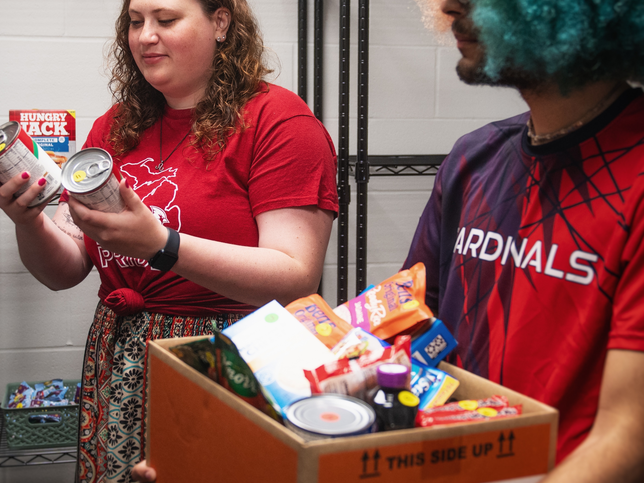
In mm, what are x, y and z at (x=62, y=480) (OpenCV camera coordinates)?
(-840, 771, 2807)

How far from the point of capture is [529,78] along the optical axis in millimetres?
1276

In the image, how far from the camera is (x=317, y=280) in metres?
1.88

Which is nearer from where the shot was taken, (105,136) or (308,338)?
(308,338)

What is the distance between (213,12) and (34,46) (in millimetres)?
996

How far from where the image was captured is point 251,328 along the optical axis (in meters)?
1.16

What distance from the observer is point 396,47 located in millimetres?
2940

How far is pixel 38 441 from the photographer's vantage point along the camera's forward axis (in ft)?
7.94

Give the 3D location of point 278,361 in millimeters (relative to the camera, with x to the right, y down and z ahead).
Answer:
(-56, 153, 1115)

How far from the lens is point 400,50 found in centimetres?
295

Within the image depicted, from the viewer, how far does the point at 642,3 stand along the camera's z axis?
1.21 meters

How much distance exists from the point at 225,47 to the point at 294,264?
0.55 meters

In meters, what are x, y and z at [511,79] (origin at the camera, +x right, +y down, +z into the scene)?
(0.29, -0.24, 1.30)

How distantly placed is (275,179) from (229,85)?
264 mm

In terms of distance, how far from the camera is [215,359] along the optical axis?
1.10 metres

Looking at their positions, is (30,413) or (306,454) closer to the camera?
(306,454)

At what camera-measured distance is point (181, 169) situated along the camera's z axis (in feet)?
6.11

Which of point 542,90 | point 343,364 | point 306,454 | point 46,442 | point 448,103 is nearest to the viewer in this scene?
point 306,454

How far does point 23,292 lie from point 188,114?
1.13 metres

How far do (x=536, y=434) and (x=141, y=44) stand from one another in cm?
125

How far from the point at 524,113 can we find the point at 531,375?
23.3 inches

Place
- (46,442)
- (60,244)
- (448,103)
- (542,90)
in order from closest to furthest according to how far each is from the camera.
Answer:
(542,90)
(60,244)
(46,442)
(448,103)

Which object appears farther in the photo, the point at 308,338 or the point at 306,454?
the point at 308,338
